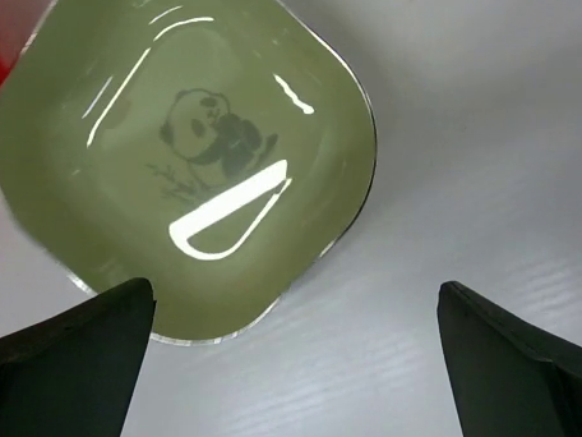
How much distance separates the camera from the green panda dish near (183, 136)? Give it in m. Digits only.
0.227
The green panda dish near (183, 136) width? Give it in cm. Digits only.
14.4
